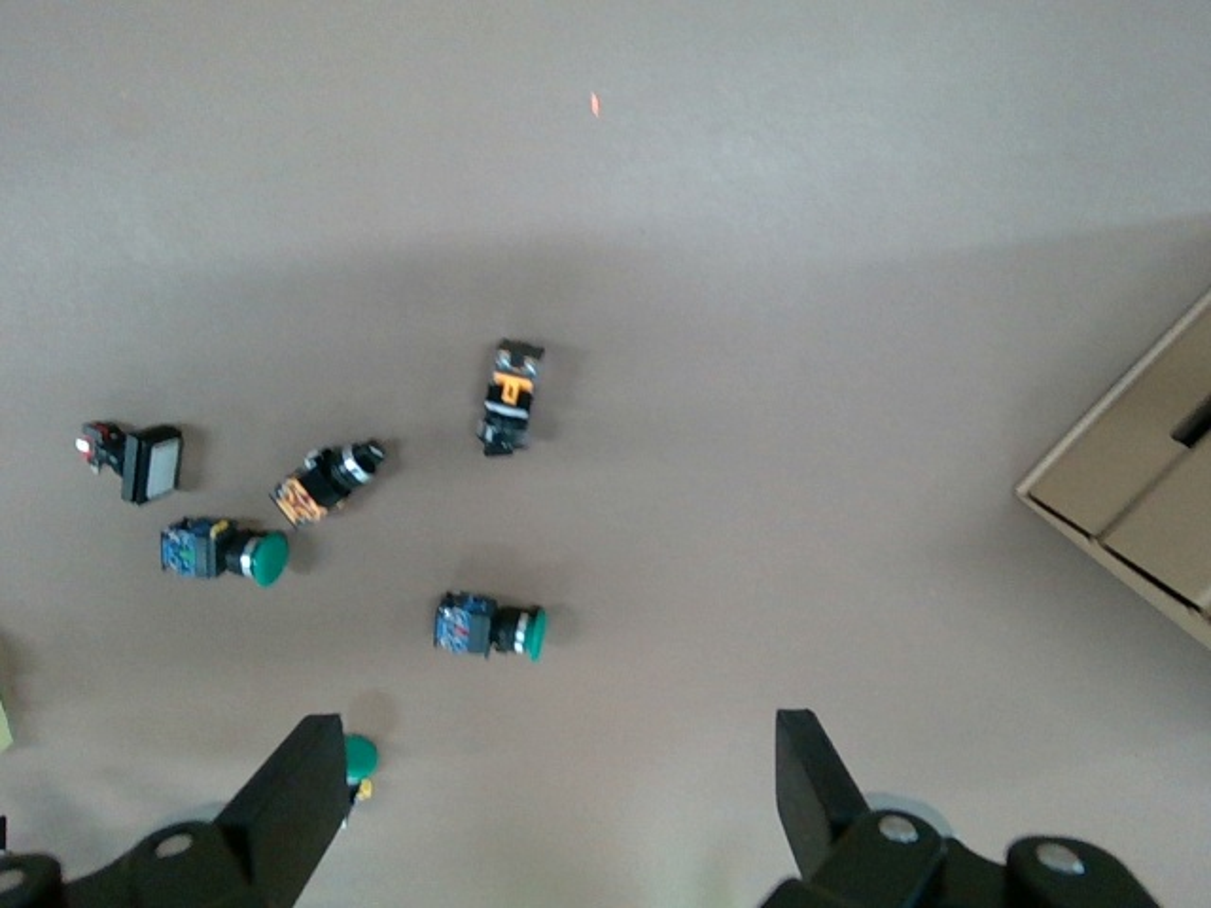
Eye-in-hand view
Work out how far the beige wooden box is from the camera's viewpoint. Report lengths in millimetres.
About 432 millimeters
